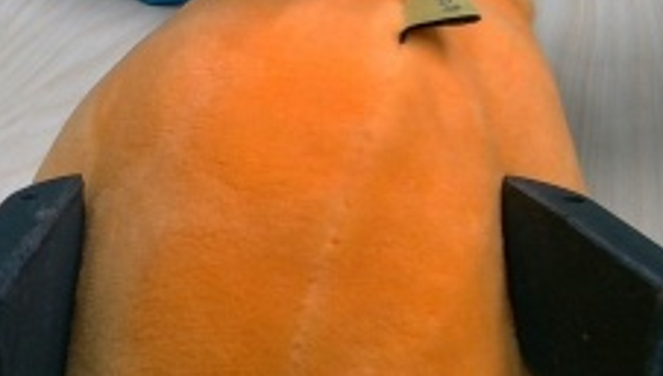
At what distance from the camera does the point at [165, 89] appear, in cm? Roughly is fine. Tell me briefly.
In camera coordinates, the point at [165, 89] has a depth of 9 centimeters.
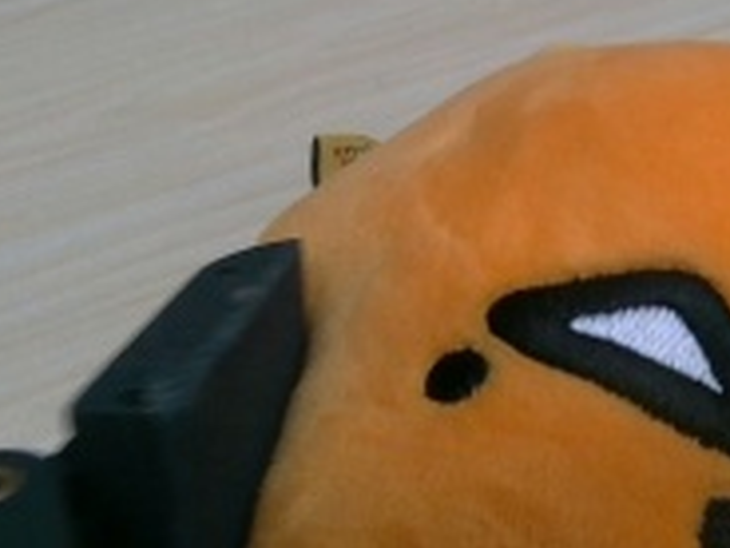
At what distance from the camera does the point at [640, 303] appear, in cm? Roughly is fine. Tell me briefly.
In camera coordinates, the point at [640, 303] has a depth of 8 centimeters.
